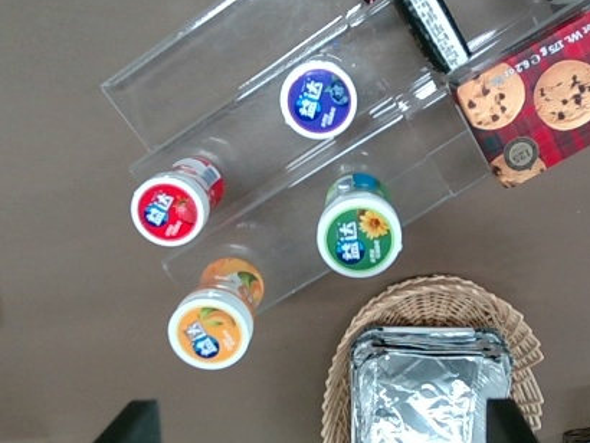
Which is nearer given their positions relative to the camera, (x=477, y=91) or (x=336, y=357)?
(x=477, y=91)

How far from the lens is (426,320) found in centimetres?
60.6

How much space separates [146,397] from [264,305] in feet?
0.735

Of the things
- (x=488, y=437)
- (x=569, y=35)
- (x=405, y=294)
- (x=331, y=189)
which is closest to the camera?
(x=488, y=437)

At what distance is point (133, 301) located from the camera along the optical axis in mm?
647

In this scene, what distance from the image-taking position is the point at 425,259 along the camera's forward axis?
0.602 meters

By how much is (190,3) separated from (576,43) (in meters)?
0.349

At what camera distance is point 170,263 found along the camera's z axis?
1.976ft

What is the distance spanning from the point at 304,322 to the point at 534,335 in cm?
25.4

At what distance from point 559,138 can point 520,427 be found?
29.9 centimetres

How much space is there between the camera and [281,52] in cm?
54.4

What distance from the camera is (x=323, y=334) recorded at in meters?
0.638

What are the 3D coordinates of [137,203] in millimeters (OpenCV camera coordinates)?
(-112, -13, 429)

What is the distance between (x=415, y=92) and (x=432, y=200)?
10.7 centimetres

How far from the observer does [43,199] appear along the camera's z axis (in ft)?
2.026

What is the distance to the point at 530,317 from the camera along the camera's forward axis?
2.008ft

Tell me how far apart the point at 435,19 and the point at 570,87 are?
0.103 m

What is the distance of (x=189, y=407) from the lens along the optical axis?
26.88 inches

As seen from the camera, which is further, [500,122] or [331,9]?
[331,9]

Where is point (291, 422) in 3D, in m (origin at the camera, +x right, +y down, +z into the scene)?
(-0.003, 0.234, 0.678)

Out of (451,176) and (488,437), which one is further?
(451,176)

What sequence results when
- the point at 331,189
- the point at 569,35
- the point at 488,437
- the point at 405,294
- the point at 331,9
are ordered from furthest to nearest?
1. the point at 405,294
2. the point at 331,9
3. the point at 331,189
4. the point at 569,35
5. the point at 488,437

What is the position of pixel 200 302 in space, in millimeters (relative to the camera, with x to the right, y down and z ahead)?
(-65, 57, 412)
